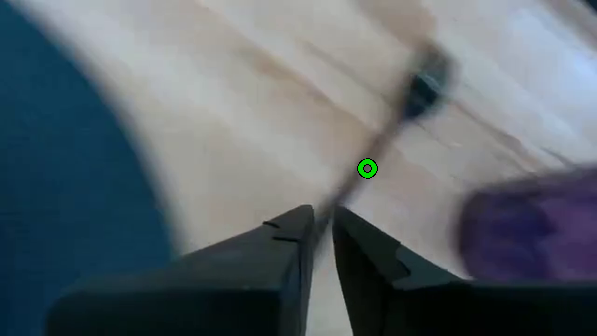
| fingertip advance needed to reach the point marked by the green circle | 5.4 cm |
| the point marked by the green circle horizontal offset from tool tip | Right by 2.7 cm |
